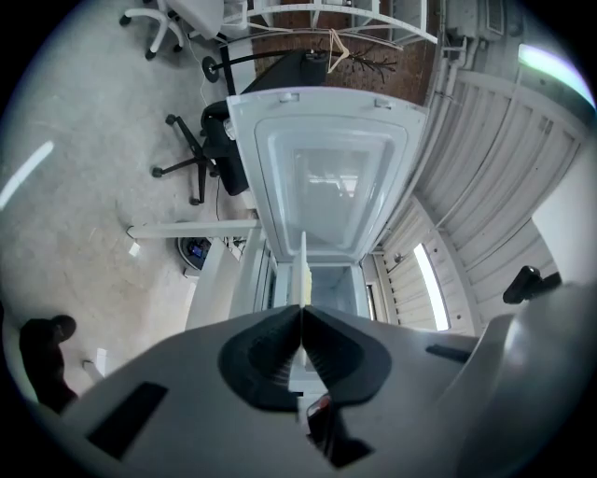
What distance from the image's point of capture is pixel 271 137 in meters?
0.140

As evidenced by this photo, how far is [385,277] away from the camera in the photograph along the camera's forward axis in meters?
2.595

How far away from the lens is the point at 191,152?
29.50 inches

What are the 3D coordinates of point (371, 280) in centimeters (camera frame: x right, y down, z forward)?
(148.0, 95.5, 266.9)

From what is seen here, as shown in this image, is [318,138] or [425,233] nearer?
[318,138]

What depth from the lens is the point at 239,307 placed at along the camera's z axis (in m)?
0.224

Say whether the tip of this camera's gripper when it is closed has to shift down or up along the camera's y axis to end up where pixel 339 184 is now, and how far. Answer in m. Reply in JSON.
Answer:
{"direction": "up", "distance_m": 0.123}

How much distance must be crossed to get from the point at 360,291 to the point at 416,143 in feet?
0.927

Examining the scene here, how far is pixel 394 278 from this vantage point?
2.384 metres

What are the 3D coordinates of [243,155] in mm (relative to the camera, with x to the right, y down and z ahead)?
(-69, -97, 152)

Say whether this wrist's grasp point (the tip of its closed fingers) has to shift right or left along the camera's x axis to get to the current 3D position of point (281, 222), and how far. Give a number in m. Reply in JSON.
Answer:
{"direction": "left", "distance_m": 0.041}

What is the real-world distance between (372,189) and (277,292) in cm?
27.5

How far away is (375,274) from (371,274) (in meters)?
0.083

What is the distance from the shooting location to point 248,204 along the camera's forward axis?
1.851 metres

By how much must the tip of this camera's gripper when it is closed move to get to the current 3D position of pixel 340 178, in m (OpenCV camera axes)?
(0.045, -0.128, 0.067)

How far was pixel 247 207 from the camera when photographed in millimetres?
1843

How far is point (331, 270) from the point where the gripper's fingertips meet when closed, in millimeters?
256

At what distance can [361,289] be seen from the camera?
0.928ft

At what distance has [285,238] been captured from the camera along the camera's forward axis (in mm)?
270

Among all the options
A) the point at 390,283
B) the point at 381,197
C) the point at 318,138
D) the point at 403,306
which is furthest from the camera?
the point at 390,283

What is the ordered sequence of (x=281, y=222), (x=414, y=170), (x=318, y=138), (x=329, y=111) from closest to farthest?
(x=329, y=111), (x=318, y=138), (x=281, y=222), (x=414, y=170)

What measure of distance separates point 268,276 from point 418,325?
8.639 feet

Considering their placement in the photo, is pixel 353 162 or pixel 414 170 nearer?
pixel 353 162

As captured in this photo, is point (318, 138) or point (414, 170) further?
point (414, 170)

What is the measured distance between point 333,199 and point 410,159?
4.64 inches

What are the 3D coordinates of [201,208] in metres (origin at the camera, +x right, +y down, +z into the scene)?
(-0.771, -0.205, 0.959)

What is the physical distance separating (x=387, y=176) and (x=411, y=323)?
278.0 centimetres
